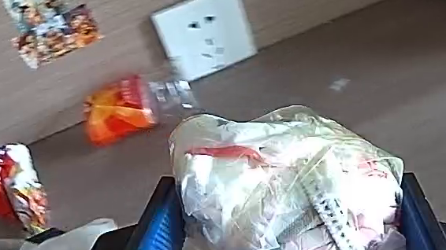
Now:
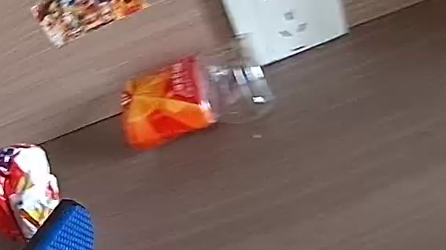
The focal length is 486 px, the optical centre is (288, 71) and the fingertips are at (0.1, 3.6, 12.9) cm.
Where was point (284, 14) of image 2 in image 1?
[205, 40]
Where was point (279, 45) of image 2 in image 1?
[202, 64]
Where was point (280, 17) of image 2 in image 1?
[202, 43]
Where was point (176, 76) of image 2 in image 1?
[125, 89]
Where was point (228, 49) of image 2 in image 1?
[163, 69]
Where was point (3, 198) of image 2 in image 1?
out of view
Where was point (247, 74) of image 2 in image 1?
[177, 87]
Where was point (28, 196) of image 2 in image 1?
[19, 179]
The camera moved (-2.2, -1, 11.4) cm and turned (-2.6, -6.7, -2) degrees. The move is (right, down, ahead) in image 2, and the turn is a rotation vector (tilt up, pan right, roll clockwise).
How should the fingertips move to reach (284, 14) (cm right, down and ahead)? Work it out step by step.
Match in image 1: (205, 40)
Lens distortion: too large to triangulate
Depth by eye ≈ 37.4 cm
Right of the camera = (x - centre x) * depth / focal length = (284 - 288) * 37.4 / 486 = -0.3 cm
Down from the camera = (y - centre y) * depth / focal length = (14 - 71) * 37.4 / 486 = -4.4 cm
From the fingertips = (right, down, depth) - fingertips = (-0.3, -4.4, 37.4) - (0.1, 3.6, 12.9) = (-0.4, -8.0, 24.5) cm
Between the fingers? no
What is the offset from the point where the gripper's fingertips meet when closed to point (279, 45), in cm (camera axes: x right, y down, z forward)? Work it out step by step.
Match in image 1: (202, 64)
Lens distortion: too large to triangulate
Depth by eye ≈ 38.7 cm
Right of the camera = (x - centre x) * depth / focal length = (279 - 288) * 38.7 / 486 = -0.7 cm
Down from the camera = (y - centre y) * depth / focal length = (45 - 71) * 38.7 / 486 = -2.1 cm
From the fingertips = (right, down, depth) - fingertips = (-0.7, -2.1, 38.7) - (0.1, 3.6, 12.9) = (-0.8, -5.7, 25.8) cm
Between the fingers? no
